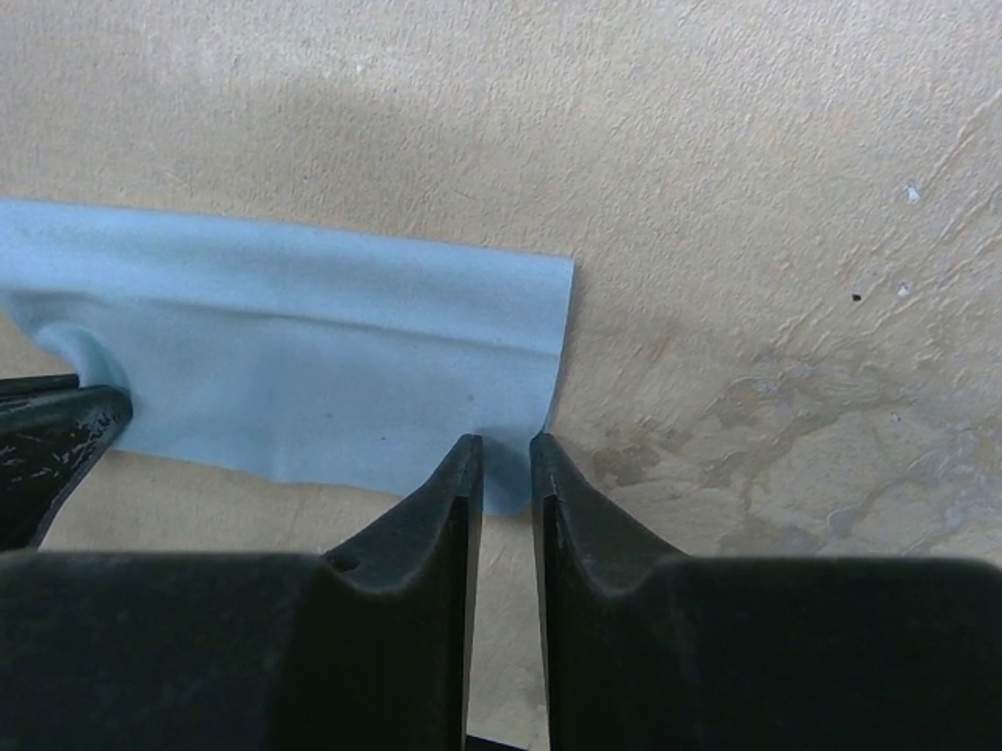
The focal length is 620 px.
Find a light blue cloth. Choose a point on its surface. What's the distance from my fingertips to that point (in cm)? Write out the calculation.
Where the fingertips would meet: at (506, 449), depth ≈ 15.0 cm
Light blue cloth: at (287, 352), depth ≈ 15.0 cm
Ahead = object depth − fingertip depth = 15.0 − 15.0 = 0.0 cm
Right of the fingertips ≈ -5.4 cm
Down from the fingertips ≈ -2.3 cm
Distance = √(ahead² + right² + down²) = √(0.0² + (-5.4)² + (-2.3)²) = 5.9 cm
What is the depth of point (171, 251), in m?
0.144
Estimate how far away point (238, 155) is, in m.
0.137
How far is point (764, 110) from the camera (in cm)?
12.1
